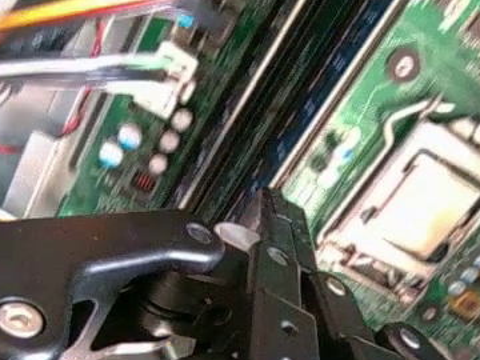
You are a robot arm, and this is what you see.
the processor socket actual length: 67 millimeters
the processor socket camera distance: 195 millimeters
